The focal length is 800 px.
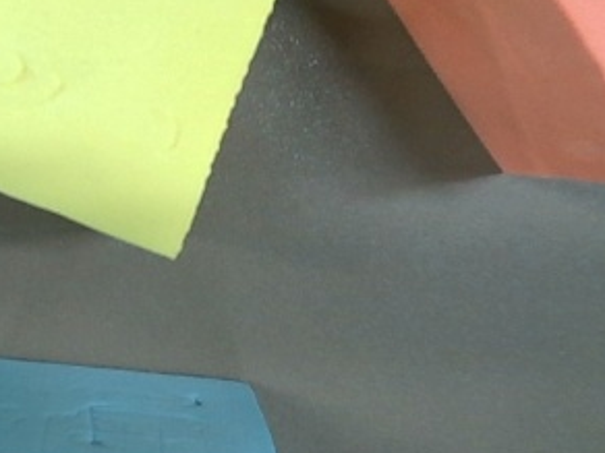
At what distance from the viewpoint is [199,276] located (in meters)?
0.185

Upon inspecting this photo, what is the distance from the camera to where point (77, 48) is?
4.57 inches

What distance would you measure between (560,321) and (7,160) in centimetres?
14.7

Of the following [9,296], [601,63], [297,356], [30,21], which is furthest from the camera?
[297,356]

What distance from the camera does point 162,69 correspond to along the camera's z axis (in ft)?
0.393

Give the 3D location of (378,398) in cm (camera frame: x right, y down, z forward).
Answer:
(1.8, 4.2, 20.1)

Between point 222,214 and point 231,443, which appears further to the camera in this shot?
point 222,214

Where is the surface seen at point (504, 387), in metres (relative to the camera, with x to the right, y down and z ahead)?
(0.049, 0.040, 0.209)

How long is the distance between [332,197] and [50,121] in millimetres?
88

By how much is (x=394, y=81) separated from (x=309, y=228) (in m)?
0.039

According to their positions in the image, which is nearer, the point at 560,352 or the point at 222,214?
the point at 222,214

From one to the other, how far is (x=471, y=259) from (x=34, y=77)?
0.122 metres

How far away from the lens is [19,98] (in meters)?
0.115

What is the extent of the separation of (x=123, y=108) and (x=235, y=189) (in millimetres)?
68

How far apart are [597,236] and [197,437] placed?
11.7 centimetres

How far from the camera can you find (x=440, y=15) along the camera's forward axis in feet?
0.567

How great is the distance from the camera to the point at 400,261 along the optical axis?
0.198 metres

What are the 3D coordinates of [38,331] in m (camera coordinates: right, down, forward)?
(-0.060, 0.024, 0.175)

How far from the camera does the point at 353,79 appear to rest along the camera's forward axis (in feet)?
0.624

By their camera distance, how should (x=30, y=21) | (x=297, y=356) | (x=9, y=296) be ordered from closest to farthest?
(x=30, y=21)
(x=9, y=296)
(x=297, y=356)

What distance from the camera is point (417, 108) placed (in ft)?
0.640

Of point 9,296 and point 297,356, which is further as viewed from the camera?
point 297,356

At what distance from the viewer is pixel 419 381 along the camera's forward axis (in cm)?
20.3
